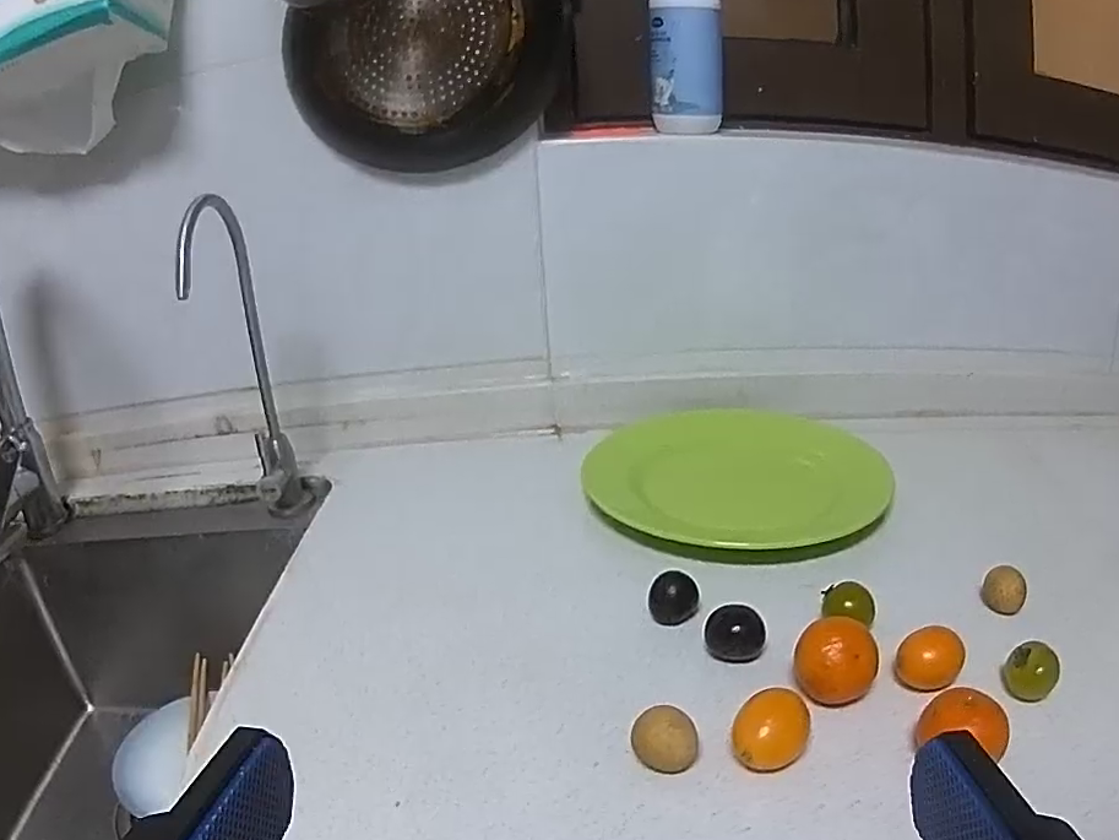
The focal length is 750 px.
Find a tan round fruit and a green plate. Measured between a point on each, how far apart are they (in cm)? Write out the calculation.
Tan round fruit: pixel (661, 737), depth ≈ 29.8 cm
Green plate: pixel (709, 477), depth ≈ 53.8 cm
Gap in the image plane ≈ 13.1 cm
Depth gap = 53.8 − 29.8 = 24.0 cm
Straight-line distance = √(gap in the image plane² + depth gap²) = √(13.1² + 24.0²) = 27.3 cm
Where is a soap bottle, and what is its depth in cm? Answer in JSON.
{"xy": [688, 57], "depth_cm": 51.2}
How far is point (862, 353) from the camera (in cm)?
63.2
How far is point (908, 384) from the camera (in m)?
0.63
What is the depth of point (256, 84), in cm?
49.1
